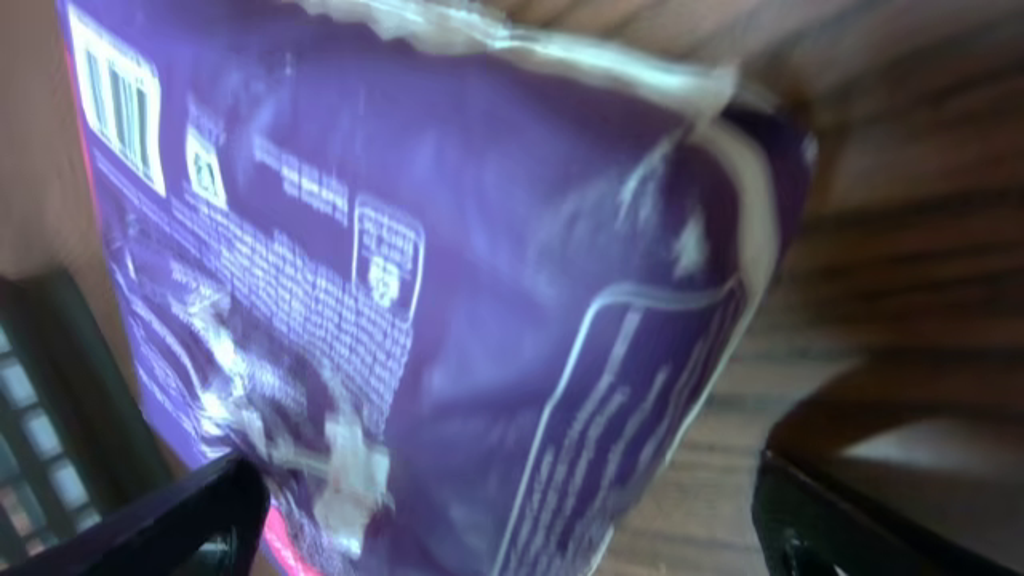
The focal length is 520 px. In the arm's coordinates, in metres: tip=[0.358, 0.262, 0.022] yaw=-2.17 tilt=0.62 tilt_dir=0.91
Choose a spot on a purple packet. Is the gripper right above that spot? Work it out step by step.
Purple packet: pixel (445, 245)
Where the gripper would land: (506, 476)
Gap right in the image ≈ 0.002 m
Gap up in the image ≈ 0.049 m
Image right, in the arm's axes = (cos(yaw), sin(yaw)) = (cos(-2.17), sin(-2.17)) = (-0.564, -0.826)
Image up, in the arm's axes = (-sin(yaw), cos(yaw)) = (0.826, -0.564)
Move = gap right × image right + gap up × image up = 0.002 × (-0.564, -0.826) + 0.049 × (0.826, -0.564) = (0.039, -0.029) m
Target = tip + move = (0.358, 0.262) + (0.039, -0.029) = (0.397, 0.233) m
Length of the move = √(0.039² + (-0.029)²) = 0.049 m
Lined up (within 0.02 m)? 0.049 ≥ 0.02, so no
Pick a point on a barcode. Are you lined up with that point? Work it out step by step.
Barcode: pixel (119, 82)
Where the gripper would land: (506, 476)
Gap right in the image ≈ -0.056 m
Gap up in the image ≈ 0.067 m
Image right, in the arm's axes = (cos(yaw), sin(yaw)) = (cos(-2.17), sin(-2.17)) = (-0.564, -0.826)
Image up, in the arm's axes = (-sin(yaw), cos(yaw)) = (0.826, -0.564)
Move = gap right × image right + gap up × image up = -0.056 × (-0.564, -0.826) + 0.067 × (0.826, -0.564) = (0.087, 0.008) m
Target = tip + move = (0.358, 0.262) + (0.087, 0.008) = (0.445, 0.270) m
Length of the move = √(0.087² + 0.008²) = 0.087 m
Lined up (within 0.02 m)? 0.087 ≥ 0.02, so no
